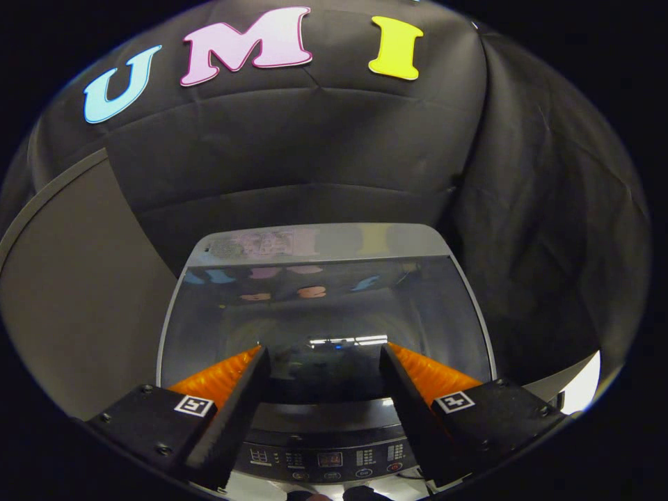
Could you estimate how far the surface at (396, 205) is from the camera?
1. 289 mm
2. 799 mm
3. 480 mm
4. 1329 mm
2
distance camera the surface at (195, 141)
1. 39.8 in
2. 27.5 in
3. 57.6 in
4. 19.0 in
4
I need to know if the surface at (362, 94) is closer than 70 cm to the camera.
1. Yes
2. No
1
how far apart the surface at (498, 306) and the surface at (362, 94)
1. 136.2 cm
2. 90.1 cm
2
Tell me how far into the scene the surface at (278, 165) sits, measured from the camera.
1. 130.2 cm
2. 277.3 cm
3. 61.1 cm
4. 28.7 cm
3
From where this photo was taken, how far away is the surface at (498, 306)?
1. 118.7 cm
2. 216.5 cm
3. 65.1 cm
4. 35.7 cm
3
